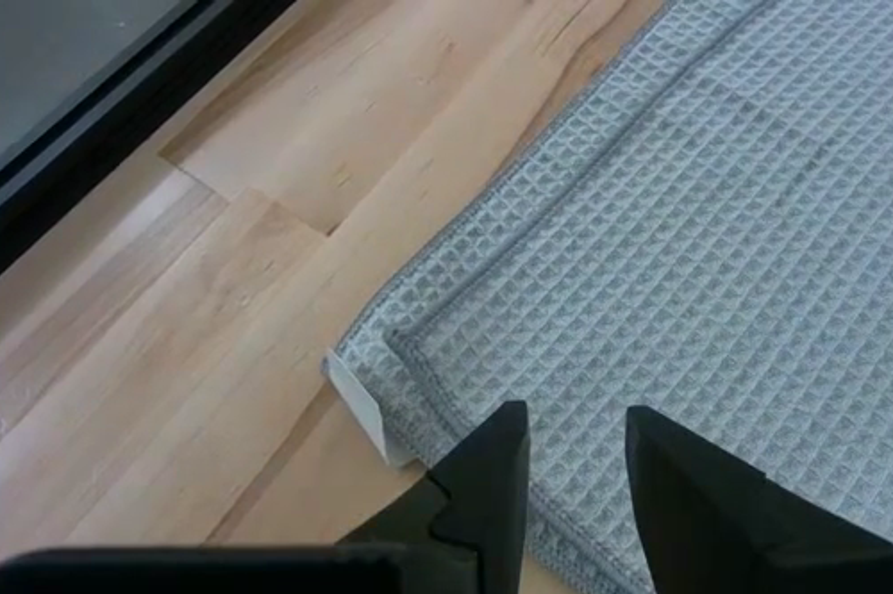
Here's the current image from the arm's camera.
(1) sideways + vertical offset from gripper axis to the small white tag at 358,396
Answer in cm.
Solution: Go 6.6 centimetres to the left and 3.3 centimetres down.
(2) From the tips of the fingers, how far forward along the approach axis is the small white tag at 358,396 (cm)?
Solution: 7.7 centimetres.
